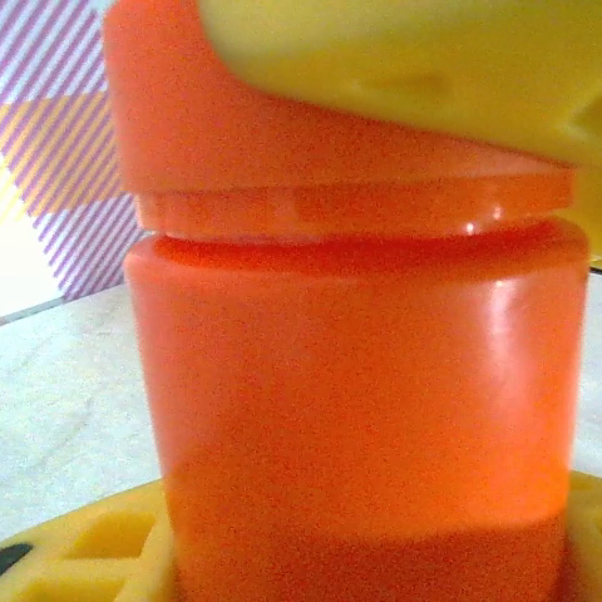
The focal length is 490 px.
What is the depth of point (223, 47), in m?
0.041
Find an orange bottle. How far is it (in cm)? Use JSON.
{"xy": [359, 289], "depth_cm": 4.5}
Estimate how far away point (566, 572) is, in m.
0.062
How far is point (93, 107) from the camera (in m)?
0.378
